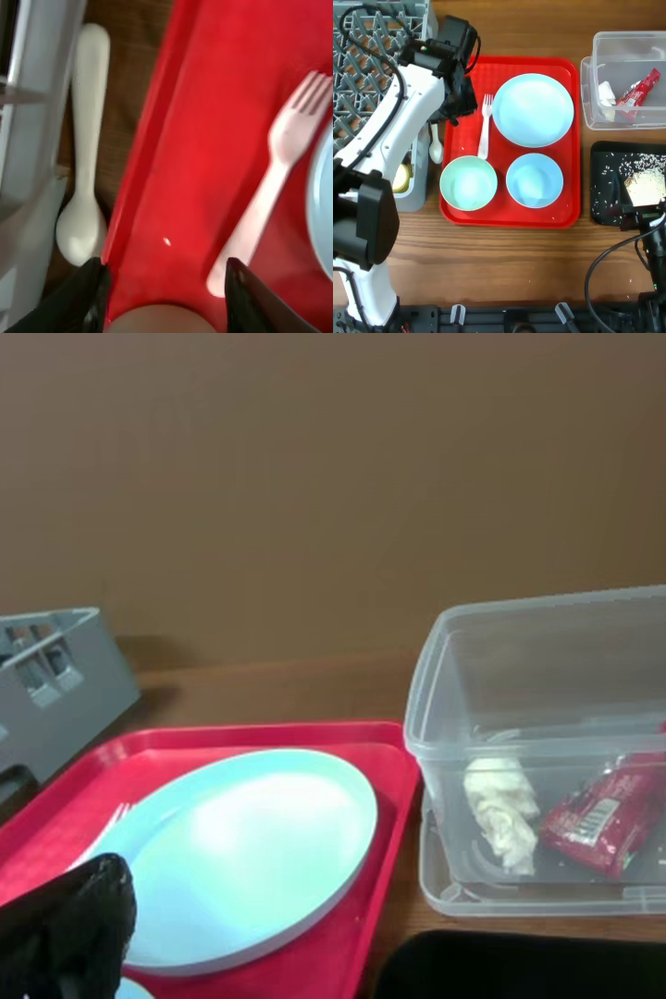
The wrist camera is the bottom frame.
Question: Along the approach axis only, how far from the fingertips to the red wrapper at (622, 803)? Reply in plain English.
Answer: The remaining forward travel before the fingers are even with the red wrapper at (622, 803) is 15.2 cm.

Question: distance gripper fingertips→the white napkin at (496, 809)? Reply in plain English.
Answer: Distance from the fingertips to the white napkin at (496, 809): 20.6 cm.

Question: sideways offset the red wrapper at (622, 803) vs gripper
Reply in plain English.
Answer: The left/right gap between the gripper fingers and the red wrapper at (622, 803) measures 9.1 cm right.

